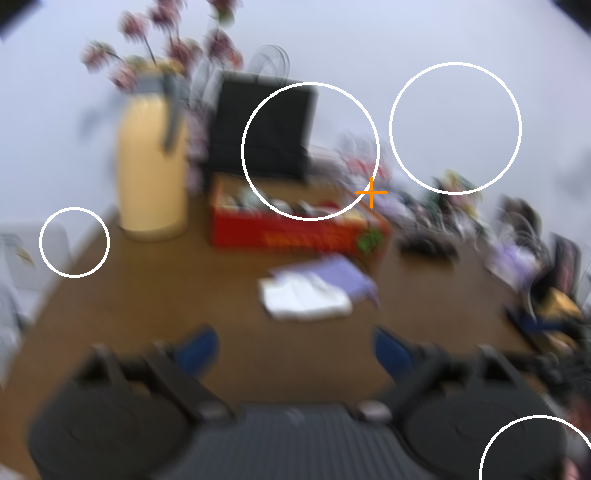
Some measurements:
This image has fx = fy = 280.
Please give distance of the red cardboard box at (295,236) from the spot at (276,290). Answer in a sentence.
The direct distance between the red cardboard box at (295,236) and the spot at (276,290) works out to 13.4 centimetres.
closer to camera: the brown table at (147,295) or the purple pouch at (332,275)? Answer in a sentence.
Measured from the camera, the closer of the brown table at (147,295) and the purple pouch at (332,275) is the brown table.
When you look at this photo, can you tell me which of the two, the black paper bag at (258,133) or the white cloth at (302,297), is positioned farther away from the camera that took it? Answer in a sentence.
Looking at the black paper bag at (258,133) and the white cloth at (302,297), the one further back is the black paper bag.
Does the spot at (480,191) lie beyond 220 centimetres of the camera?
no
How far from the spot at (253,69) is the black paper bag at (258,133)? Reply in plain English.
Straight-line distance, the black paper bag at (258,133) to the spot at (253,69): 21.6 centimetres.
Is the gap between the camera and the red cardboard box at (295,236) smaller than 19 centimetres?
no
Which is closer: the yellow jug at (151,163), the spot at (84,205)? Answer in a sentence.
Comparing the yellow jug at (151,163) with the spot at (84,205), the nearer to the camera is the yellow jug at (151,163).
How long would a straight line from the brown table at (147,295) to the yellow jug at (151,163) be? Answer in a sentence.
From the brown table at (147,295) to the yellow jug at (151,163) it is 22.0 centimetres.
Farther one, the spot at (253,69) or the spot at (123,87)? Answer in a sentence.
Comparing how far the spot at (253,69) and the spot at (123,87) are from the camera, the farther is the spot at (253,69).
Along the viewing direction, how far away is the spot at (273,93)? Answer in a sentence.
The camera is separated from the spot at (273,93) by 58.6 centimetres.
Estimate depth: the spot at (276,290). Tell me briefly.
The spot at (276,290) is at a depth of 36.0 centimetres.
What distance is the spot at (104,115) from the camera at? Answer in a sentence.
From the lens, the spot at (104,115) is about 57.2 centimetres away.
